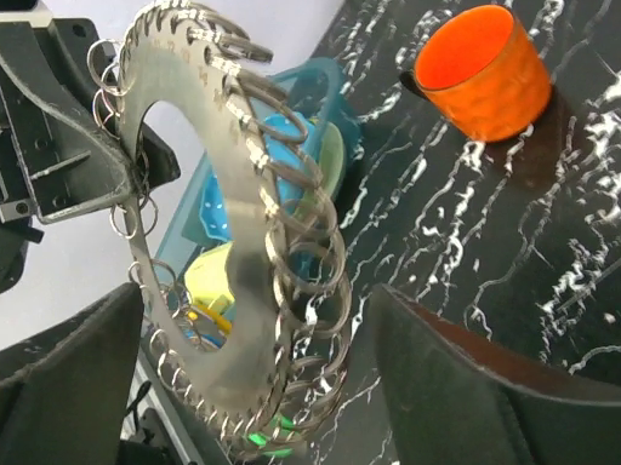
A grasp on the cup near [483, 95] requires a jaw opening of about 11.6 centimetres.
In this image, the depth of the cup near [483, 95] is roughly 38.0 centimetres.
